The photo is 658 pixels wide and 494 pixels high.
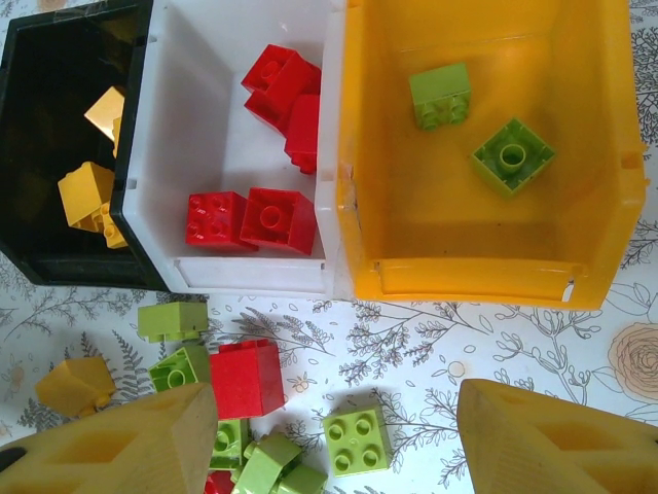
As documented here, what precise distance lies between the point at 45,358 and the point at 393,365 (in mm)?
276

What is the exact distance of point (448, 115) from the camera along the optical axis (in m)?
0.24

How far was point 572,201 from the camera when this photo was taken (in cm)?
20.2

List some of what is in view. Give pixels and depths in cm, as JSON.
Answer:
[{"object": "black bin", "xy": [41, 205], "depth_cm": 28.7}, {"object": "white bin", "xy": [195, 103], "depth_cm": 26.2}]

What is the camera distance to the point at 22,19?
0.27 m

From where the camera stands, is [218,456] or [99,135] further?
[99,135]

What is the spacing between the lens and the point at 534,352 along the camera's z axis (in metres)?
0.22

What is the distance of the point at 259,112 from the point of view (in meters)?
0.27

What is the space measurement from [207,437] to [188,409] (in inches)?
0.58

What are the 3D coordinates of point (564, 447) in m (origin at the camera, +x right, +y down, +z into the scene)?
(0.042, 0.036, 0.071)

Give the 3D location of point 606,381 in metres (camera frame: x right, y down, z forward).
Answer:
(0.144, 0.071, 0.208)

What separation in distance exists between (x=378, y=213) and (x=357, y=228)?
4.3 centimetres

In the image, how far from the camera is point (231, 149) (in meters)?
0.29

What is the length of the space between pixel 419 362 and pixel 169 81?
224 millimetres

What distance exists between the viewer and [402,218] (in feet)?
0.82

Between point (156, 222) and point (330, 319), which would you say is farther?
point (330, 319)

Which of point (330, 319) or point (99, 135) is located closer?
point (330, 319)

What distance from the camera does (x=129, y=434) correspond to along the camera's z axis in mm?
70
